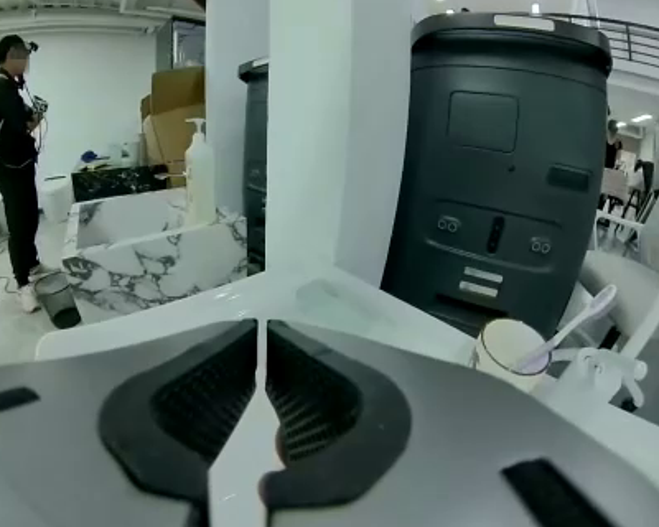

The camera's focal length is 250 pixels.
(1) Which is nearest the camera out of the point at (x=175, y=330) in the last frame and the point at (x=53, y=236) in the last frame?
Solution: point at (x=175, y=330) in the last frame
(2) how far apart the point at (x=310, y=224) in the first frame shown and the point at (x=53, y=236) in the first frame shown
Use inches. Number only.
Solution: 116.3
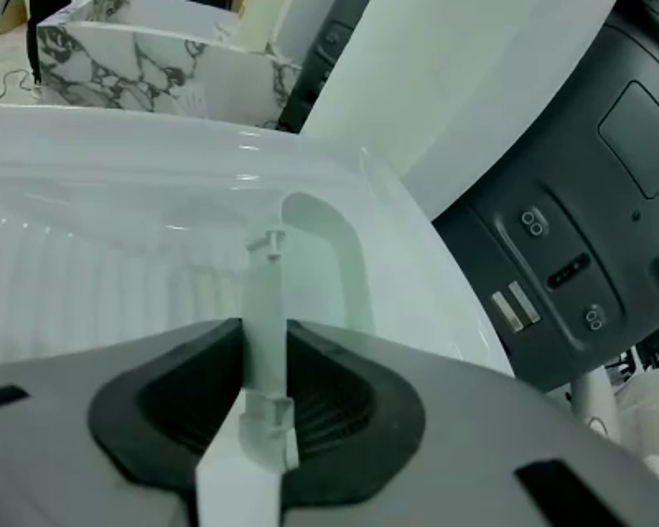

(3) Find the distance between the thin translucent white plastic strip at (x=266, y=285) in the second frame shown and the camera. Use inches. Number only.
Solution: 4.4
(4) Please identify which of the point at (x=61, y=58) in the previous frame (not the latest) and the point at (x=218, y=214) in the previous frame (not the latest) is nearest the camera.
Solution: point at (x=218, y=214) in the previous frame (not the latest)
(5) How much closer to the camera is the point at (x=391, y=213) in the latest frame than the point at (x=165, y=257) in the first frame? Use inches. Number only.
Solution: 9.7
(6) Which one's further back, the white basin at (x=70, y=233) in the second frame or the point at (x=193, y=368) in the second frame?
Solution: white basin at (x=70, y=233) in the second frame
